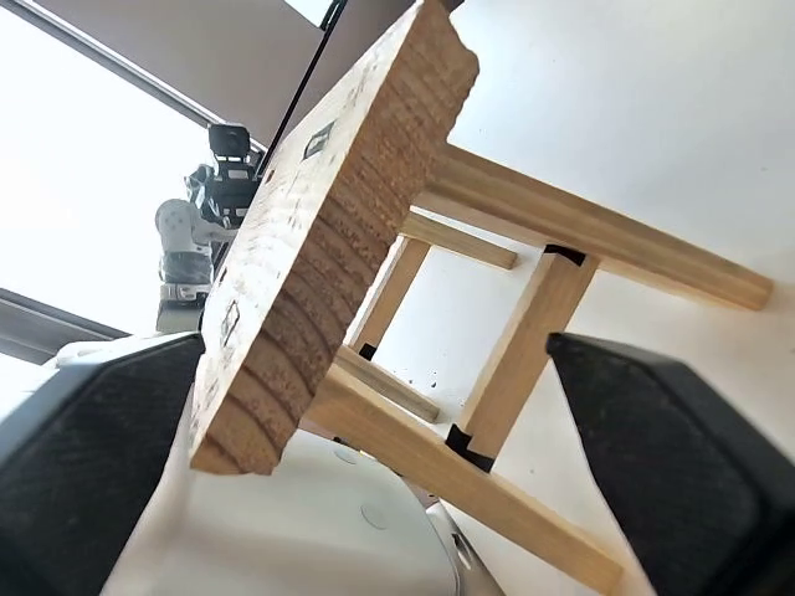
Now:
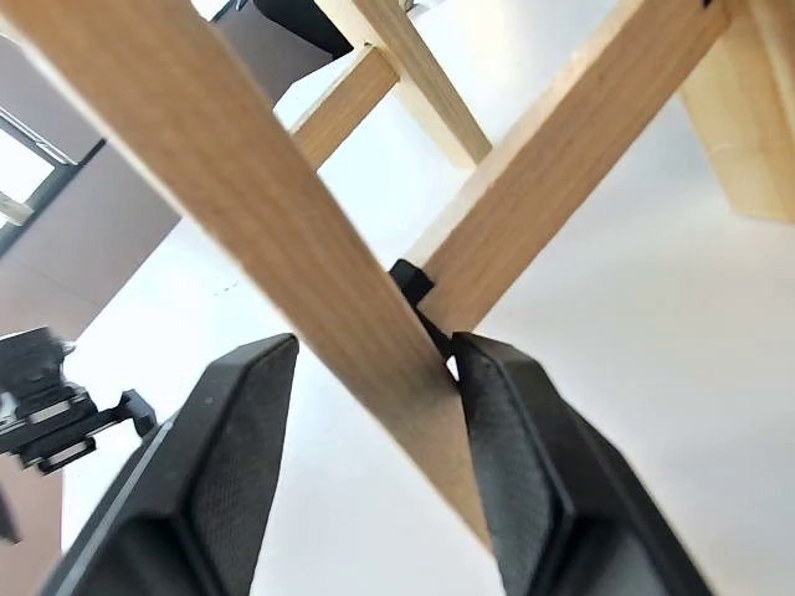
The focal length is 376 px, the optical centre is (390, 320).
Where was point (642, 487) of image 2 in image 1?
on the gripper
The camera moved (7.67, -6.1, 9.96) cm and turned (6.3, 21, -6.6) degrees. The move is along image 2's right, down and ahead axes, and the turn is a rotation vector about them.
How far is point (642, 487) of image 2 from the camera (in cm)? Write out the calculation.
Match in image 1: it moves with the camera, so can't triangulate
Estimated depth: about 5.7 cm
